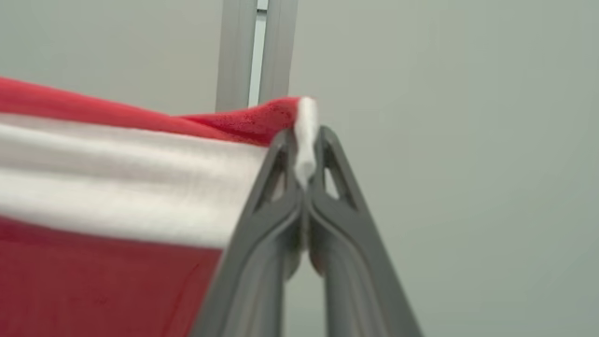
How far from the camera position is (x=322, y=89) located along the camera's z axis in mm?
535

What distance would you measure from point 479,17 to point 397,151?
7.13 inches

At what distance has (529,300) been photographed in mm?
603

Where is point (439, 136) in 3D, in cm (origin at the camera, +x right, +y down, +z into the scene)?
(16.6, -3.8, 55.0)

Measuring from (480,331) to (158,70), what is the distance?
51.4 cm

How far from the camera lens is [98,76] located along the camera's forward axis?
53.5 centimetres

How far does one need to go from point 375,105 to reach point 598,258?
335mm

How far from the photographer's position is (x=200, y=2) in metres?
0.51

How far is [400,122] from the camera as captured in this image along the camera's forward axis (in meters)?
0.55

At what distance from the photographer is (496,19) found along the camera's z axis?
515 millimetres

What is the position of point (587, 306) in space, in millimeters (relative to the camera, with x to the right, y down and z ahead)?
(359, 171, 604)

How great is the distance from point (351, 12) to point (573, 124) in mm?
293

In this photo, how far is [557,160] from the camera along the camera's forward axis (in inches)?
21.91

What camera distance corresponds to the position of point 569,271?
59.2cm

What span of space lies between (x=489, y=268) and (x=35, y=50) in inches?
24.12

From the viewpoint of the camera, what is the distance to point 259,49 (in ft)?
1.73

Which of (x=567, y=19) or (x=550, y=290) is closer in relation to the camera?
(x=567, y=19)

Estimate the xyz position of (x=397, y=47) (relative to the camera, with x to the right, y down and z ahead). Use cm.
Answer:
(11.3, -14.0, 52.4)

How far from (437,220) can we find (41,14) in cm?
53.7
